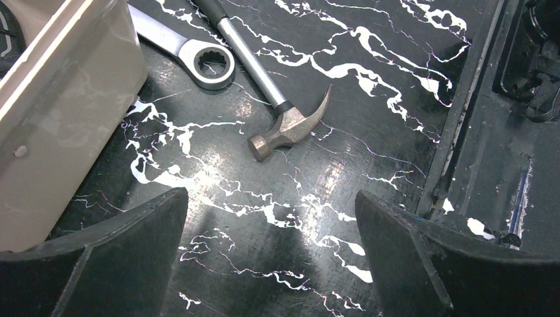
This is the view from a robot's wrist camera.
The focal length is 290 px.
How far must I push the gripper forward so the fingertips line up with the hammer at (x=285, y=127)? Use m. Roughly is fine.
0.07
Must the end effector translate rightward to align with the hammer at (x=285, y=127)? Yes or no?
Yes.
